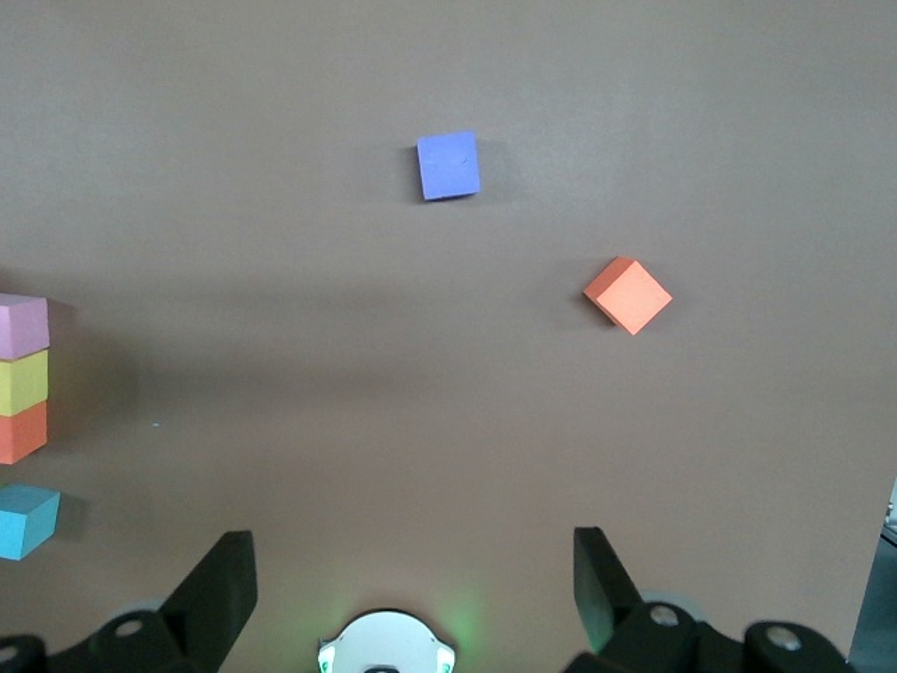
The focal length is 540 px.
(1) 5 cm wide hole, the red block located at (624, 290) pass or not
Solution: nope
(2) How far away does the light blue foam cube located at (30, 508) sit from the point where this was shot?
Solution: 64.6 cm
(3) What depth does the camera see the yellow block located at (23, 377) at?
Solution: 60.6 cm
